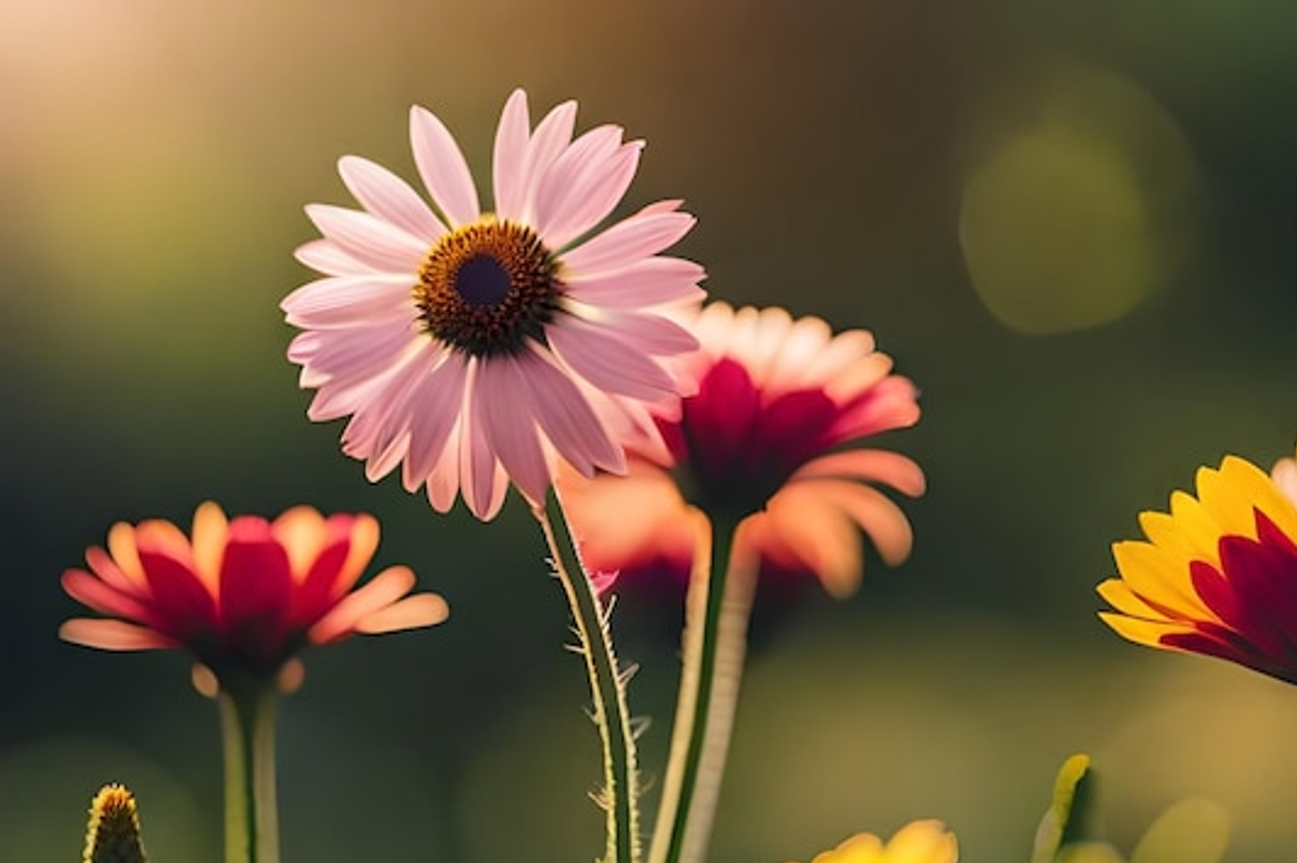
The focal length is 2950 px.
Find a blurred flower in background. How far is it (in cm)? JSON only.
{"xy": [240, 586], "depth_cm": 46.3}
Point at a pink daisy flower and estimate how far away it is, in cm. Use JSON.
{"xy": [491, 310], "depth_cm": 42.7}
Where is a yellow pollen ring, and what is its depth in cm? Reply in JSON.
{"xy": [488, 288], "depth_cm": 42.4}
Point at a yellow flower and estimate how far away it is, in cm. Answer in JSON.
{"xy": [1276, 559], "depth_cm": 42.7}
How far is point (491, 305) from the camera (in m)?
0.426
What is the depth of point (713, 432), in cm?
46.9
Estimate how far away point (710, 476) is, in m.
0.468
